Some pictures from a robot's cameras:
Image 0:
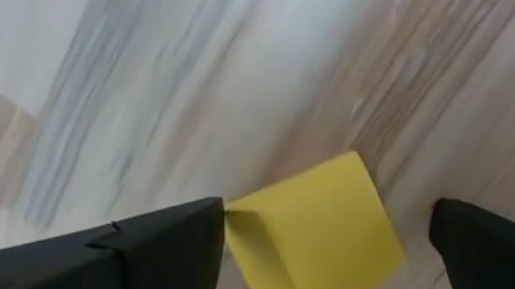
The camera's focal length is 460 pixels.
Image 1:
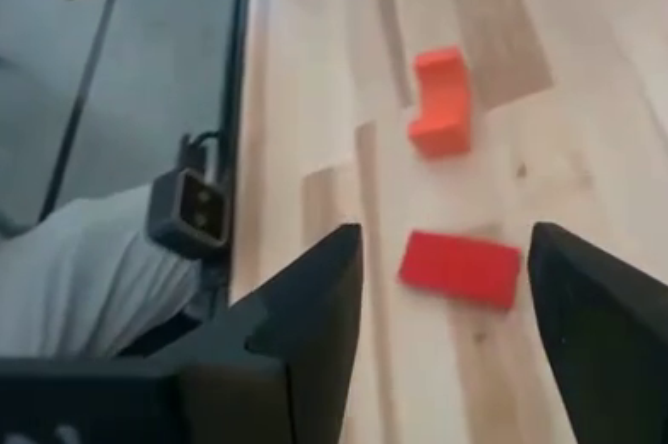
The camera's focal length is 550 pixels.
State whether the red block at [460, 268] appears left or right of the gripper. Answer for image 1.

Going by the photo, right.

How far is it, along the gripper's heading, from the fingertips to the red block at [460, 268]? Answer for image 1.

14.8 cm along the approach axis.

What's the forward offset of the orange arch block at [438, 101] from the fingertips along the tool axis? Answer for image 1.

Roughly 24.1 cm.

